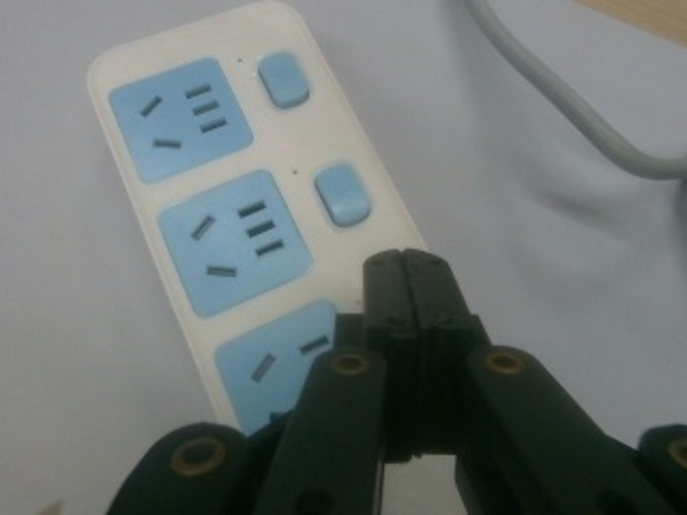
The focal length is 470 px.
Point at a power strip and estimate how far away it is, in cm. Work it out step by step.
Location: (265, 196)
Edges: (153, 252), (379, 163)
Size in pixels = √((379 − 153)² + (252 − 163)²) = 243 px
Real size ≈ 6.8 cm
Distance = focal length × real size ÷ size in pixels = 470 × 6.8 ÷ 243 = 13.2 cm
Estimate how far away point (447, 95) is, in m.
0.18
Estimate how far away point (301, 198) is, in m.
0.13
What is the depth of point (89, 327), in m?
0.15
